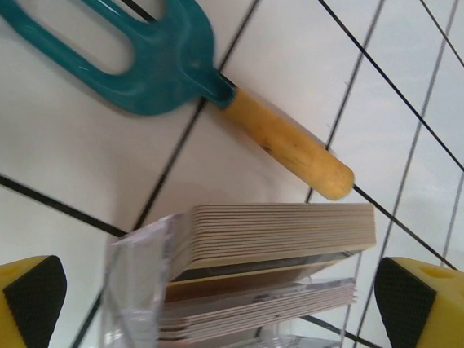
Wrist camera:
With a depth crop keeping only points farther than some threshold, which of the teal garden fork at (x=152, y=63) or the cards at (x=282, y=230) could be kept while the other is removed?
the teal garden fork

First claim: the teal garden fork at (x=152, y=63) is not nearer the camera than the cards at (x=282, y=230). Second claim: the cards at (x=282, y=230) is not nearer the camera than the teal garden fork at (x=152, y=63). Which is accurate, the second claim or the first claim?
the first claim

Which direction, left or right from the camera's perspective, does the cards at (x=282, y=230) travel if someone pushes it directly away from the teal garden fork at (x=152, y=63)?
right

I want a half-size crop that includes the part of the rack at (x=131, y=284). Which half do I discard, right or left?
right

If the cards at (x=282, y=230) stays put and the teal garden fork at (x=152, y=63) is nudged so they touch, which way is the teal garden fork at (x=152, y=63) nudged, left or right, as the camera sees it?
right

